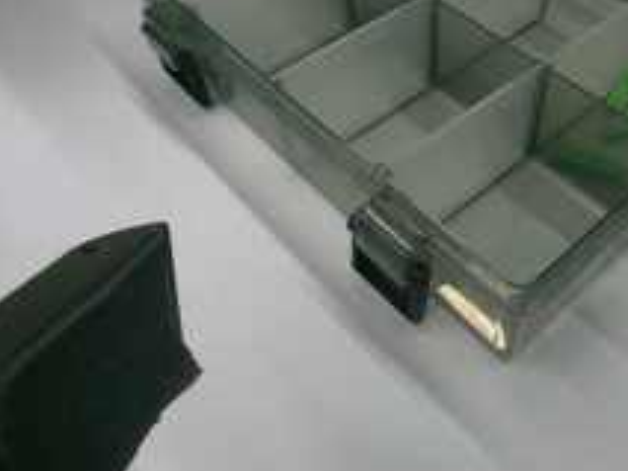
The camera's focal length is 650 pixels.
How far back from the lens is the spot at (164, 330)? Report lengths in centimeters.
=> 9.1 centimeters
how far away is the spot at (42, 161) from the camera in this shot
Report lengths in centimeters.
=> 24.2 centimeters
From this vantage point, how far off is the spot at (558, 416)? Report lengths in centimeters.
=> 16.2 centimeters
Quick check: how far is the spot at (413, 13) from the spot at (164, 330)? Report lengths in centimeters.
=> 15.1 centimeters
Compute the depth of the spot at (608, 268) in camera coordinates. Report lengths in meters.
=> 0.184 meters
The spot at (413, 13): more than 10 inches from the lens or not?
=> nope
